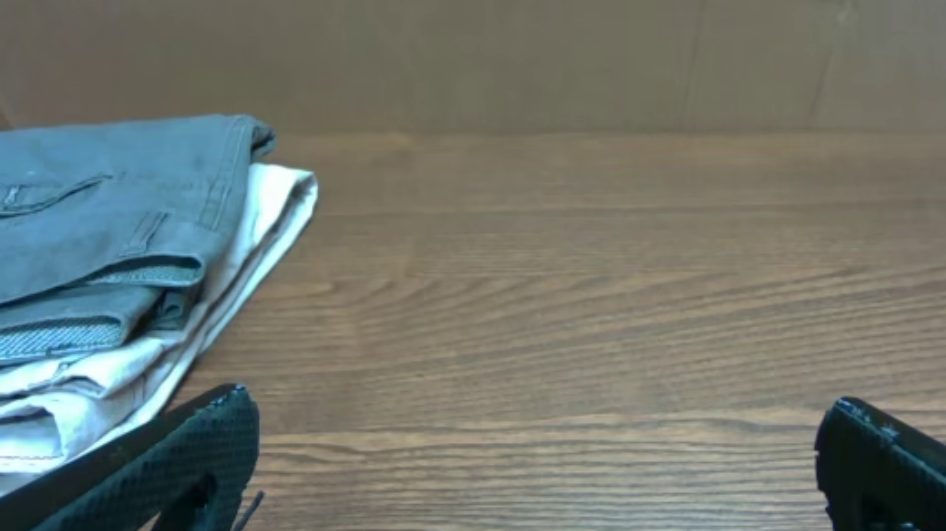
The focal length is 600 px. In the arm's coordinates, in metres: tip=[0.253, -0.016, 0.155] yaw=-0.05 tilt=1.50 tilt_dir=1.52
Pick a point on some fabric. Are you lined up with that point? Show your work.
Fabric: at (99, 205)
Going straight down, the gripper lands: below the image
Gap right in the image ~ -0.238 m
Gap up in the image ~ 0.211 m
Image right, in the arm's axes = (cos(yaw), sin(yaw)) = (cos(-0.05), sin(-0.05)) = (0.999, -0.050)
Image up, in the arm's axes = (-sin(yaw), cos(yaw)) = (0.050, 0.999)
Move = gap right * image right + gap up * image up = -0.238 * (0.999, -0.050) + 0.211 * (0.050, 0.999) = (-0.227, 0.223) m
Target = tip + move = (0.253, -0.016) + (-0.227, 0.223) = (0.026, 0.207) m
Distance to move = sqrt((-0.227)**2 + 0.223**2) = 0.318 m
Lined up (within 0.02 m)? 0.318 >= 0.02, so no
